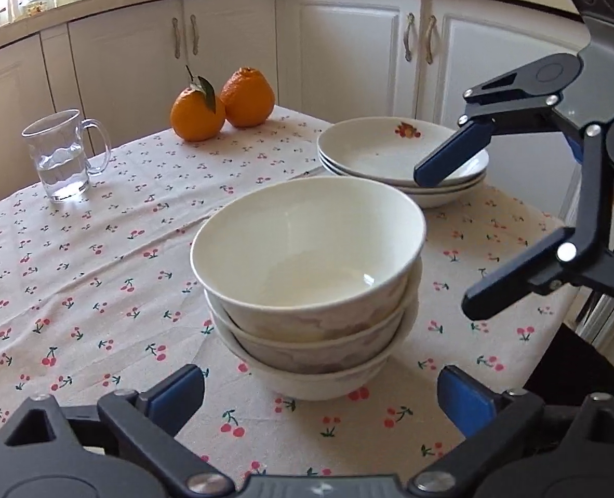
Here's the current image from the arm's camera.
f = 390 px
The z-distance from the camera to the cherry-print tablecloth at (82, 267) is 30.8 centimetres.
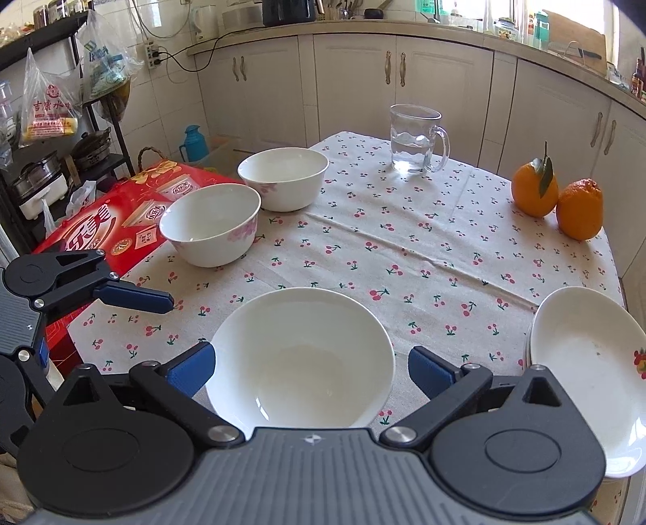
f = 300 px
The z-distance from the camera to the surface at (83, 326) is 25.1 centimetres.
